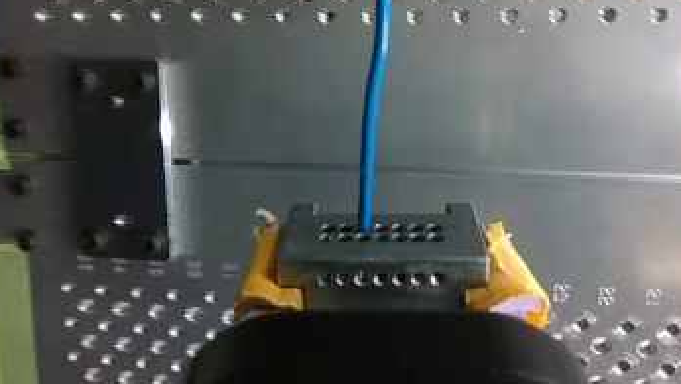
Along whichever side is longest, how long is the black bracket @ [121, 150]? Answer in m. Around 0.097 m long.
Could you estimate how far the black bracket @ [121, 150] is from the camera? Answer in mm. Maybe 290 mm.
